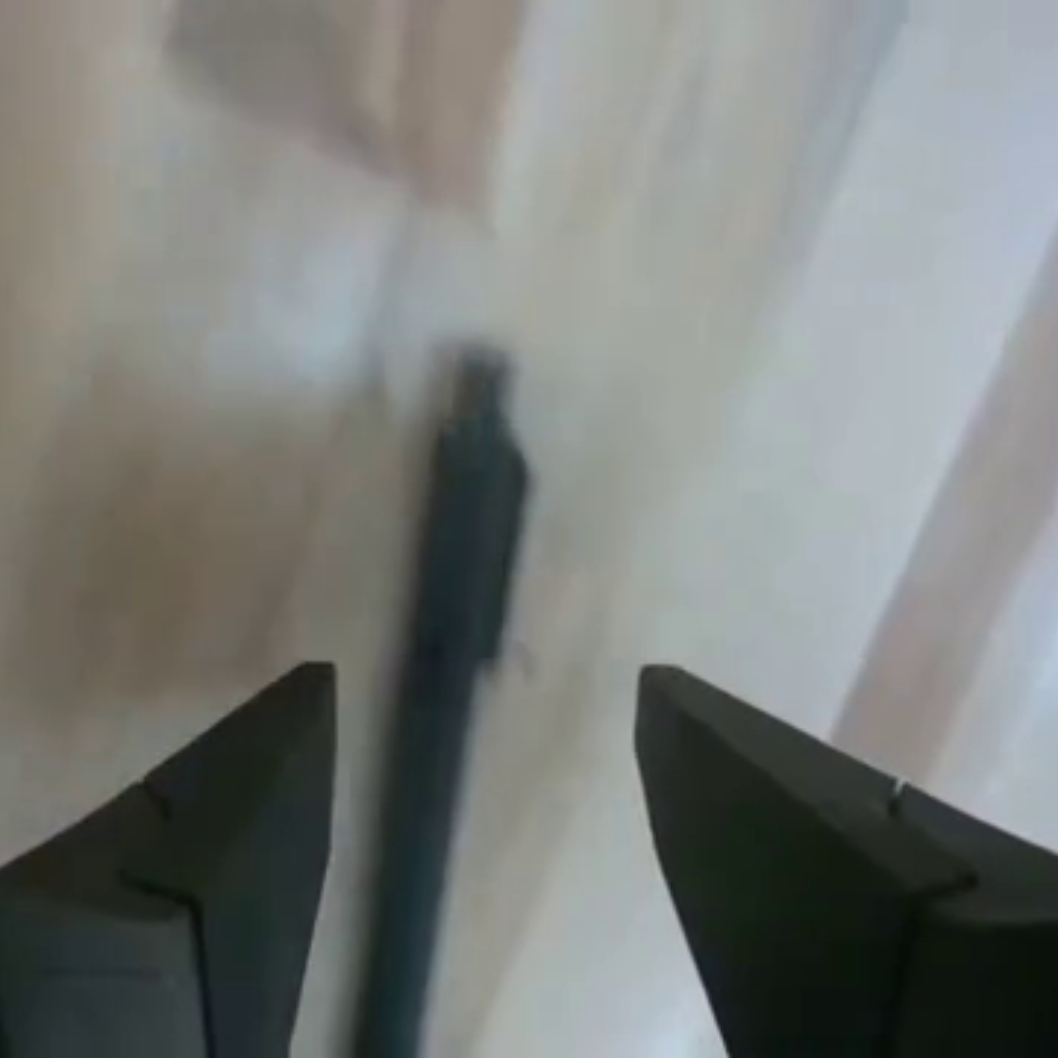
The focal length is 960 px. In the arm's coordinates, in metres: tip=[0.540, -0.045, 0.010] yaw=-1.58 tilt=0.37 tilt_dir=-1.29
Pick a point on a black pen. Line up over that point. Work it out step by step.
Black pen: at (451, 615)
Where the gripper would land: (431, 642)
Offset right in the image: about 0.003 m
Offset up in the image: about 0.003 m
Image right, in the arm's axes = (cos(yaw), sin(yaw)) = (cos(-1.58), sin(-1.58)) = (-0.009, -1.000)
Image up, in the arm's axes = (-sin(yaw), cos(yaw)) = (1.000, -0.009)
Move = offset right * image right + offset up * image up = 0.003 * (-0.009, -1.000) + 0.003 * (1.000, -0.009) = (0.003, -0.003) m
New position = tip + move = (0.540, -0.045) + (0.003, -0.003) = (0.543, -0.048) m
Length of the move = sqrt(0.003^2 + (-0.003)^2) = 0.004 m
Lined up already (within 0.02 m)? 0.004 < 0.02, so yes
